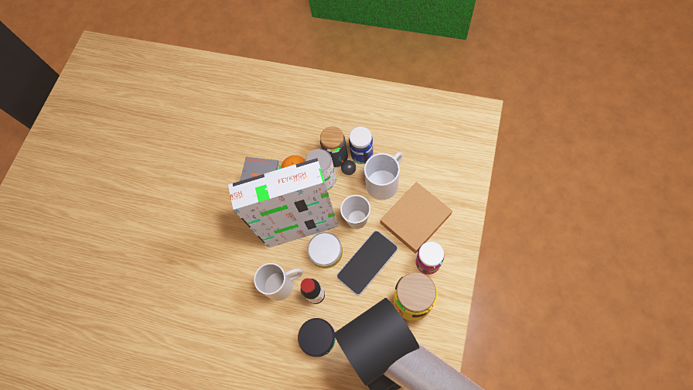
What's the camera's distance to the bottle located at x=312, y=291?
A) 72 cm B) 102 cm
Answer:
B
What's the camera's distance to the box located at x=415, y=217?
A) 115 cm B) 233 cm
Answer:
A
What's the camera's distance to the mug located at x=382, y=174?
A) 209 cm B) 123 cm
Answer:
B
